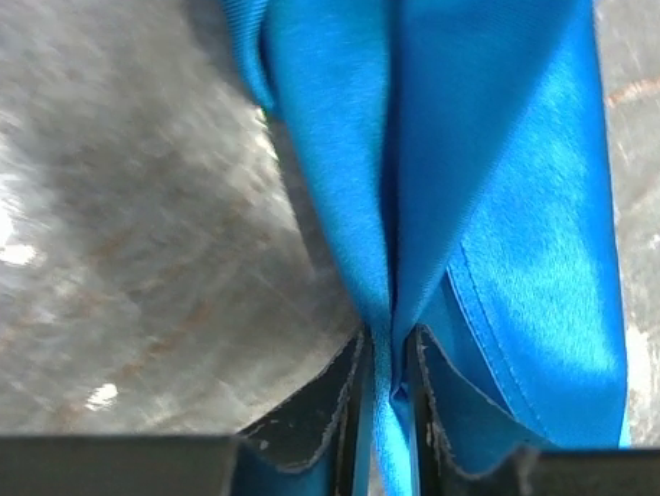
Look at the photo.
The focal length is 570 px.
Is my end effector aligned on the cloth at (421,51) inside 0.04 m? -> No
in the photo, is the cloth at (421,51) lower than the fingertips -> No.
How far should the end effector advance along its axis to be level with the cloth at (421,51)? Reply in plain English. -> 0.029 m or so.
